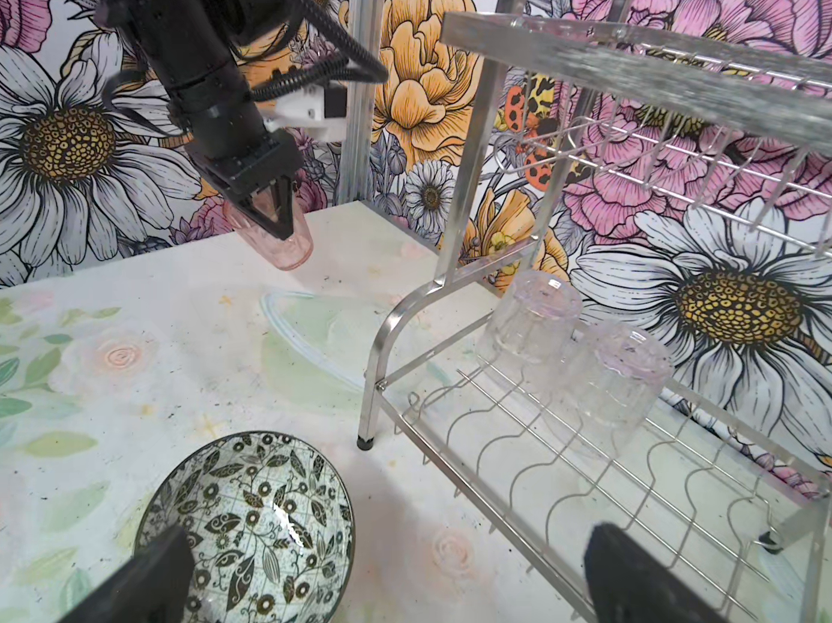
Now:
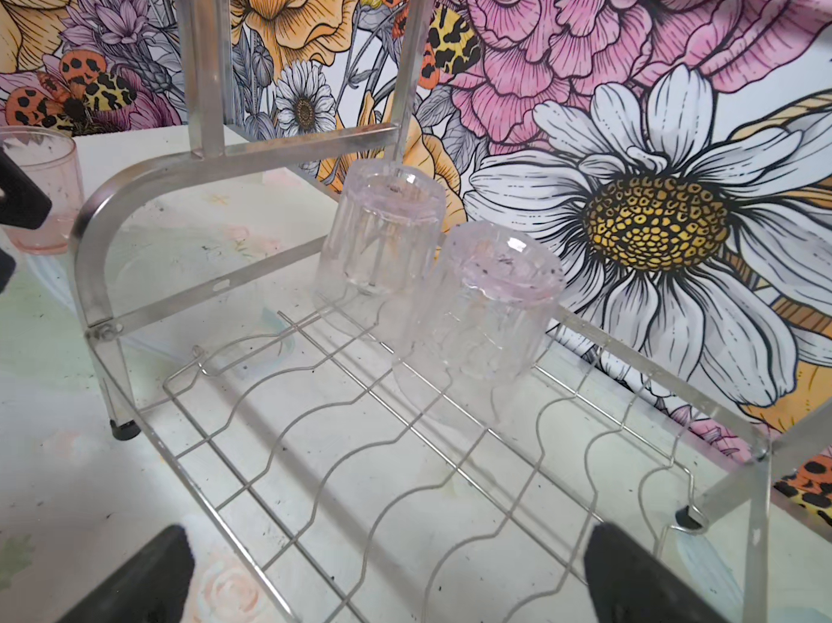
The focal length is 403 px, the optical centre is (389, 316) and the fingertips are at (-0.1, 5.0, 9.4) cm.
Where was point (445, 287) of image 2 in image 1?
[589, 366]
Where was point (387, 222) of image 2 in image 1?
[544, 318]
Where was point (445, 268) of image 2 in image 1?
[589, 354]
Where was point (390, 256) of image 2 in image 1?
[537, 333]
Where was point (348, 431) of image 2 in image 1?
[519, 455]
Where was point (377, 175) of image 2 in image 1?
[531, 282]
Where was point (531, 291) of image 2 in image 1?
[651, 373]
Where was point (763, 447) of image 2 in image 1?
[827, 487]
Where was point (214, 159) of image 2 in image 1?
[446, 286]
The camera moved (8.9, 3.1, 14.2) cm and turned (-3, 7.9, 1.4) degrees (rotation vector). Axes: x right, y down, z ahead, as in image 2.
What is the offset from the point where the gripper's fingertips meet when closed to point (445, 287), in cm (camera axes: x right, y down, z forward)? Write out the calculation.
In image 1: (589, 366)
Lens distortion: small
Without the rotation = (589, 366) rotated by (3, -7.9, -1.4) degrees = (524, 339)
Parallax in x = 524 − 445 = 79 px
Pixels from centre = 524 − 389 = 135 px
Depth = (focal length × move right − pixels from centre × move ahead) ÷ parallax = (403 × 8.9 − 135 × 14.2) ÷ 79 = (3586.7 − 1917) ÷ 79 = 1669.7 ÷ 79 = 21.1 cm
Right of the camera = (x − centre x) × depth ÷ focal length = (445 − 389) × 21.1 ÷ 403 = 2.9 cm
Down from the camera = (y − centre y) × depth ÷ focal length = (287 − 316) × 21.1 ÷ 403 = -1.5 cm
From the fingertips = (right, down, depth) − fingertips = (2.9, -1.5, 21.1) − (-0.1, 5.0, 9.4) = (3.0, -6.5, 11.7) cm
Between the fingers? no
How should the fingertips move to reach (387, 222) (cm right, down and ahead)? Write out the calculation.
In image 1: (544, 318)
Lens distortion: small
Without the rotation = (544, 318) rotated by (3, -7.9, -1.4) degrees = (483, 294)
Parallax in x = 483 − 387 = 96 px
Pixels from centre = 483 − 389 = 94 px
Depth = (focal length × move right − pixels from centre × move ahead) ÷ parallax = (403 × 8.9 − 94 × 14.2) ÷ 96 = (3586.7 − 1334.8) ÷ 96 = 2251.9 ÷ 96 = 23.5 cm
Right of the camera ≈ -0.1 cm
Down from the camera ≈ -5.1 cm
From the fingertips = (right, down, depth) − fingertips = (-0.1, -5.1, 23.5) − (-0.1, 5.0, 9.4) = (0.0, -10.1, 14.1) cm
Between the fingers? no
